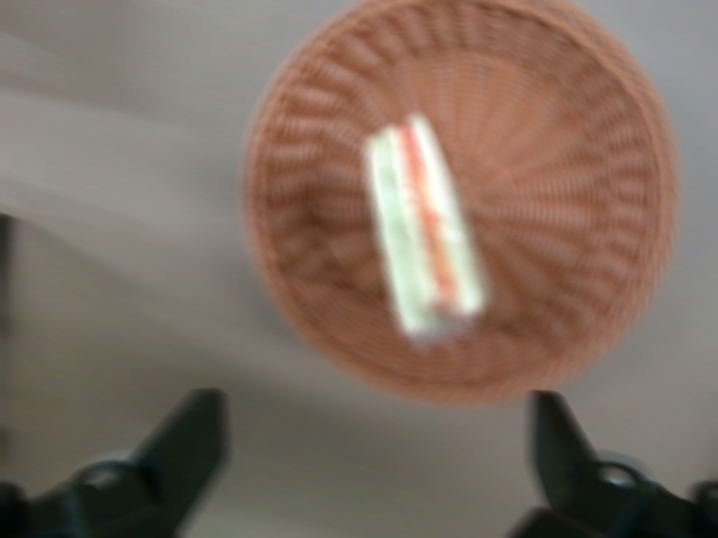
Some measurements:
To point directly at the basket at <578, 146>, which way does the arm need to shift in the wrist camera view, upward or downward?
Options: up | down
up
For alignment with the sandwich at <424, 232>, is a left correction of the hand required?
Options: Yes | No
No
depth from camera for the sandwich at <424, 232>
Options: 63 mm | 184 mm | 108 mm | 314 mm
314 mm
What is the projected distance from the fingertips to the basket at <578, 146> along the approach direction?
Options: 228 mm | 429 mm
228 mm
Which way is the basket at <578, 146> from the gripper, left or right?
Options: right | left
right
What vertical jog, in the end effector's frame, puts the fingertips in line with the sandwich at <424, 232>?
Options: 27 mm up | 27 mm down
27 mm up
